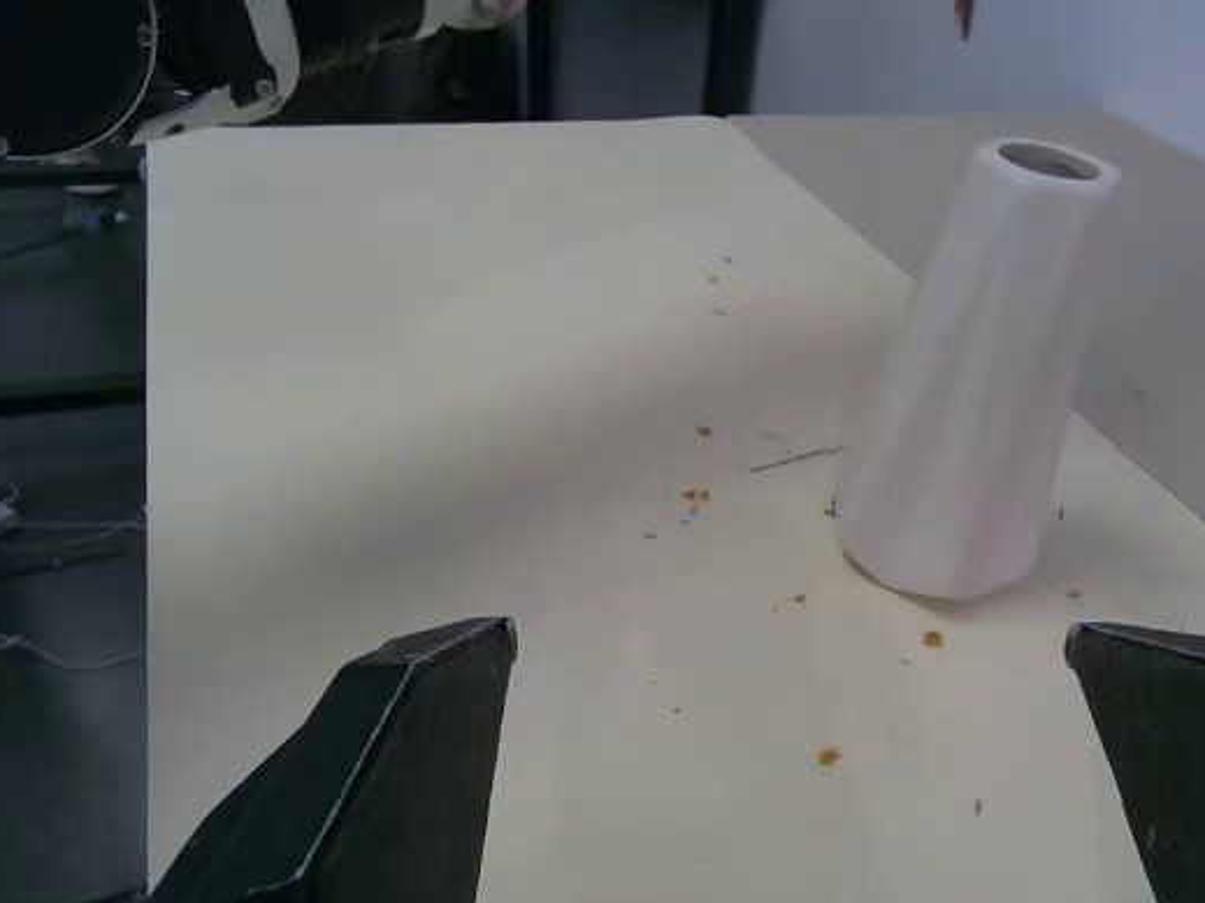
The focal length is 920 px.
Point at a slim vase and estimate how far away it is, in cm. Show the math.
Position in the image: (978, 372)
Edge pixels: (921, 594), (1025, 139)
Size in pixels = sqrt((1025 - 921)^2 + (594 - 139)^2) = 467 px
True size ≈ 14.9 cm
Distance = focal length * true size / size in pixels = 920 * 14.9 / 467 = 29.4 cm
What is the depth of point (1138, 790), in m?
0.090
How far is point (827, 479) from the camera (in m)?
0.383
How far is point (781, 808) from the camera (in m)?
0.263
